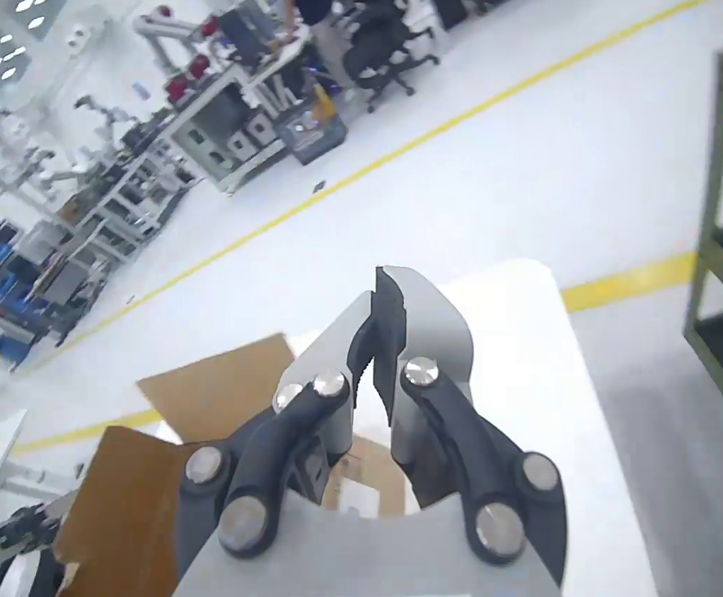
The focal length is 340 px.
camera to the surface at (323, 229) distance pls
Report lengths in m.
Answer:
2.20 meters
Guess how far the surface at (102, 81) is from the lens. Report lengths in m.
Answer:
4.63 meters
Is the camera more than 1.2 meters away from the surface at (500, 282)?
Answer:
No
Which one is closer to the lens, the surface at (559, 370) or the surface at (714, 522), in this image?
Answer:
The surface at (559, 370)
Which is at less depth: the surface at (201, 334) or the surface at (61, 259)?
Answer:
The surface at (201, 334)
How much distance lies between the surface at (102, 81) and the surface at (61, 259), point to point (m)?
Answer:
2.57 meters
